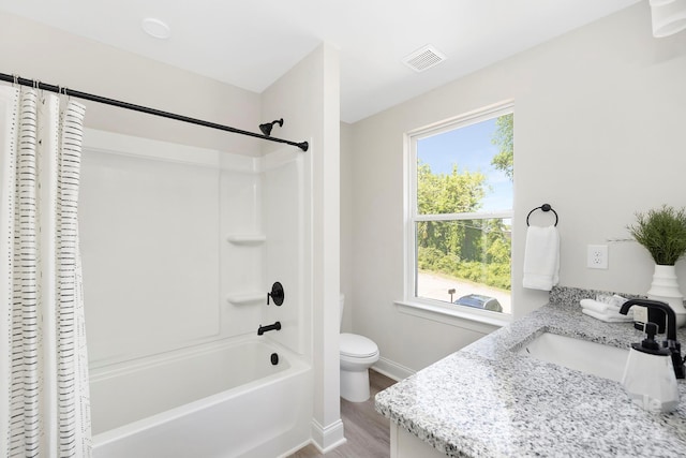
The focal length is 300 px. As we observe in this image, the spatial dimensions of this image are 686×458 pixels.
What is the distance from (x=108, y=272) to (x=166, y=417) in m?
0.97

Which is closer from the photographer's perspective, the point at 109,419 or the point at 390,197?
the point at 109,419

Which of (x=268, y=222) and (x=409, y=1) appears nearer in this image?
(x=409, y=1)

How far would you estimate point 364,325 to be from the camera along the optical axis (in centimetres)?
293

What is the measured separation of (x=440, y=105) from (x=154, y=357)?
270 cm

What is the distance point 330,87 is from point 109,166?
4.68ft

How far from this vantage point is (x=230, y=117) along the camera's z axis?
2340 mm

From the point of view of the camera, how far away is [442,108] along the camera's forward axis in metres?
2.32

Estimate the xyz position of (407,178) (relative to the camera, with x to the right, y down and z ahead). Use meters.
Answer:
(0.58, -0.45, 2.64)

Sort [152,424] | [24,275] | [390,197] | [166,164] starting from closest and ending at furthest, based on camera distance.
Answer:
[24,275] → [152,424] → [166,164] → [390,197]

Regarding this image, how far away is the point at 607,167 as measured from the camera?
1576 mm

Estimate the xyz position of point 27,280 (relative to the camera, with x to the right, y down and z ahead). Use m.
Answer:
(-0.99, 0.16, 0.94)

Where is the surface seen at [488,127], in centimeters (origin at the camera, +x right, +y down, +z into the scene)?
(106, -74, 218)

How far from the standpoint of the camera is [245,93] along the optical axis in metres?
2.41

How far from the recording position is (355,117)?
9.64 ft

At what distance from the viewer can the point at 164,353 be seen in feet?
6.46

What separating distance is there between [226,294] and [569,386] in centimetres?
208

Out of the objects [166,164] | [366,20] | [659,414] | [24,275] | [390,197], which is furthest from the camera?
[390,197]

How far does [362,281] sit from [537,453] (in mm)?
2424

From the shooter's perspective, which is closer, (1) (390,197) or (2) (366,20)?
(2) (366,20)

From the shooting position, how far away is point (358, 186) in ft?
9.91

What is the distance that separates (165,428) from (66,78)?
77.5 inches

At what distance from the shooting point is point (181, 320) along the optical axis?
205 centimetres
